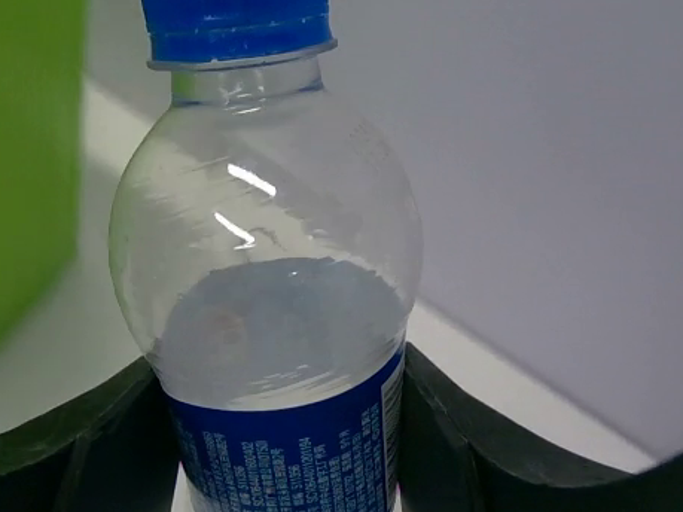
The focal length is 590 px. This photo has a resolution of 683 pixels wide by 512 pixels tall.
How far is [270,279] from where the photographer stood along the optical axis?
0.302 ft

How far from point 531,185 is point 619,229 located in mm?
75

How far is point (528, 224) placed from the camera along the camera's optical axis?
1.641ft

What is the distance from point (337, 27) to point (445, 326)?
1.069ft

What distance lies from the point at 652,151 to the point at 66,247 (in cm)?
45.1

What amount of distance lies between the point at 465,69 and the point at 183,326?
1.260 feet

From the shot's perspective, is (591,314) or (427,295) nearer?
(591,314)

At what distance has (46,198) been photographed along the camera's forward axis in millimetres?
389

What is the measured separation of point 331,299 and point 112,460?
0.043 meters

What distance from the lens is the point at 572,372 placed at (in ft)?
1.982

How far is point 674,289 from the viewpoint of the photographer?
1.570 ft

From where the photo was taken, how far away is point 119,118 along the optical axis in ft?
2.046

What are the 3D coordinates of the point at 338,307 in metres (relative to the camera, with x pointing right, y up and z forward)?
(-0.001, -0.008, 0.096)

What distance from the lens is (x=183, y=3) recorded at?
3.37 inches

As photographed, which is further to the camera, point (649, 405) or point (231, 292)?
point (649, 405)

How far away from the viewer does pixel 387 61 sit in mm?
455

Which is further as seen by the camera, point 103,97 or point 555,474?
point 103,97

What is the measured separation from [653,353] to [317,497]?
0.518 meters

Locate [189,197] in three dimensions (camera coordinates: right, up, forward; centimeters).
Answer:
(-2.4, 0.9, 9.2)

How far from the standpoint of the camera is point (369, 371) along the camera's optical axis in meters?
0.102

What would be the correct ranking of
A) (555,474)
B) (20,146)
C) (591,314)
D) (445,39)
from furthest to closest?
(591,314)
(445,39)
(20,146)
(555,474)

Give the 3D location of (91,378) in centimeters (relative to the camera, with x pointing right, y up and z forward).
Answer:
(-21.2, -10.4, 47.9)

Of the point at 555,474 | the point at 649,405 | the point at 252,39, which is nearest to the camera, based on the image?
the point at 555,474
